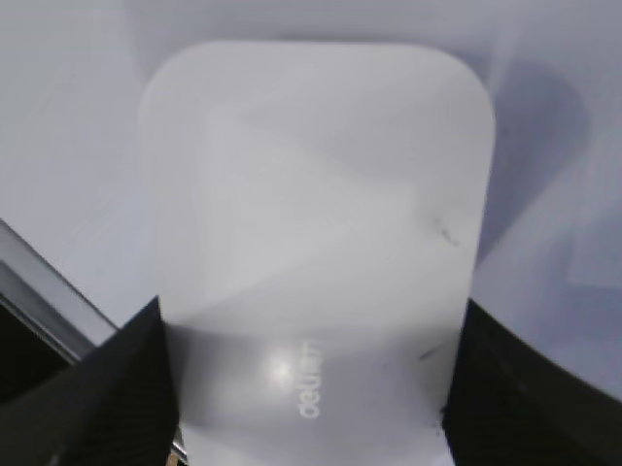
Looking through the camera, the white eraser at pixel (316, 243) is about 9 cm away.
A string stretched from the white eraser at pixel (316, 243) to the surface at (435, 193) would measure 2 cm.
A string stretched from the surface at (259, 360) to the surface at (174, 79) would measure 6 cm.
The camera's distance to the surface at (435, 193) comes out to 9 cm.
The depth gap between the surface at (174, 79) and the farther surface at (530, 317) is 6 cm.
